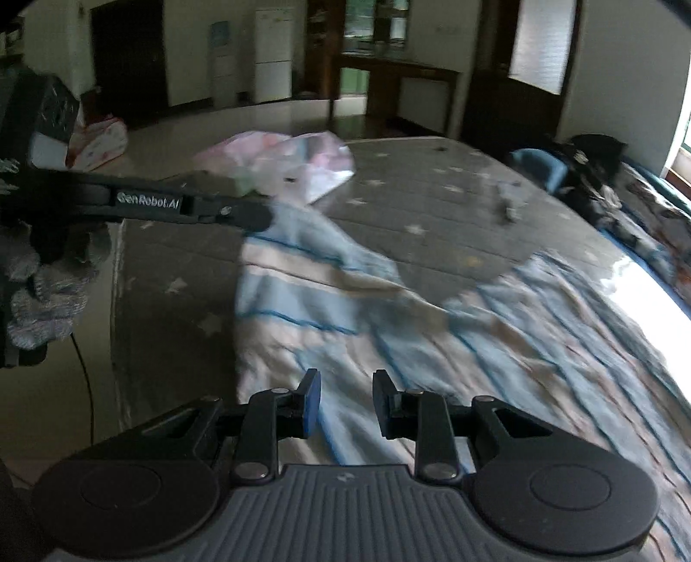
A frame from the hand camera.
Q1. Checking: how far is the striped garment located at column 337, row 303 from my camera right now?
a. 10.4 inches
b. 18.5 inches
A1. a

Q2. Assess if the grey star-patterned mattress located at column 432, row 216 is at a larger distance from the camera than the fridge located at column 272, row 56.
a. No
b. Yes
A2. a

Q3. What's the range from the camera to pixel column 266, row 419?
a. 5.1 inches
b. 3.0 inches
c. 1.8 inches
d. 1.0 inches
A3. b

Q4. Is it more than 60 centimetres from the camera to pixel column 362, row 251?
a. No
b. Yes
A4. a

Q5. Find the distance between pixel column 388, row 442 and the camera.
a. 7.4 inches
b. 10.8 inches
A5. a

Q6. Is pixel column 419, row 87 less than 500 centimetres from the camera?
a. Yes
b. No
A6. a

